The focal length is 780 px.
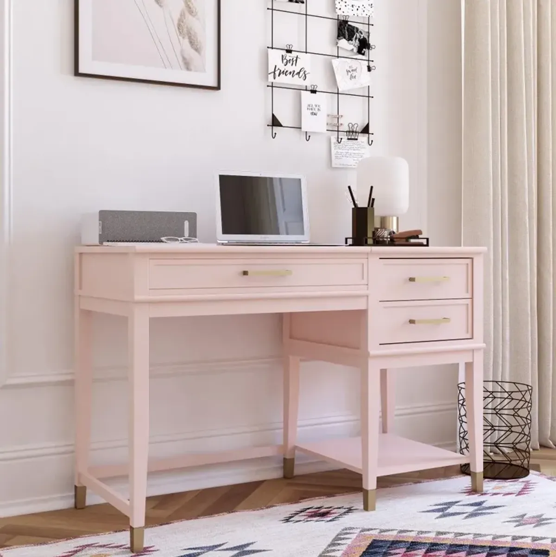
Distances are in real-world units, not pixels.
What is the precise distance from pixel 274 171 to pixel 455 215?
815mm

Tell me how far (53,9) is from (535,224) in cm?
194

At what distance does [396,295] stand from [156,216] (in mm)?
743

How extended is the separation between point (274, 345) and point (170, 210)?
608 millimetres

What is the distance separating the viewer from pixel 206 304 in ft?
6.77

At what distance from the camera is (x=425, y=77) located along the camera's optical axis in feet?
9.93

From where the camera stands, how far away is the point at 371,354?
7.48 feet

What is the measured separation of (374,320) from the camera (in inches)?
90.3

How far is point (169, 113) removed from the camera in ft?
8.32

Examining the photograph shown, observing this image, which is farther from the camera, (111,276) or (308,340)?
(308,340)

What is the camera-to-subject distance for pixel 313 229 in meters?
2.79

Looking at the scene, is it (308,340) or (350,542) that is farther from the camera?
(308,340)

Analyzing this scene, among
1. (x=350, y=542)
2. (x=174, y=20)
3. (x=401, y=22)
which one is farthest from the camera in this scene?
(x=401, y=22)

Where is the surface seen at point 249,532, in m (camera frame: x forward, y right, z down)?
(2.11, -0.08, 0.69)

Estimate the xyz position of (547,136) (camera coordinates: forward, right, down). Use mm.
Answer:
(3141, 1083, -571)

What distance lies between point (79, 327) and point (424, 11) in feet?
5.85

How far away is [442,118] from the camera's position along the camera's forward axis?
3070 mm

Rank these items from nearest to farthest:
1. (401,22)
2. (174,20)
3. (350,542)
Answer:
(350,542) → (174,20) → (401,22)

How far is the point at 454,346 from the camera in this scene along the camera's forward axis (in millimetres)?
2422

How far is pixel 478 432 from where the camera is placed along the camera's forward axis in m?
2.47

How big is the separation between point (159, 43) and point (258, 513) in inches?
58.7

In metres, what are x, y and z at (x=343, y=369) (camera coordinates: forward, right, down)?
(2.88, 0.24, 0.33)

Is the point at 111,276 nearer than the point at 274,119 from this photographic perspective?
Yes
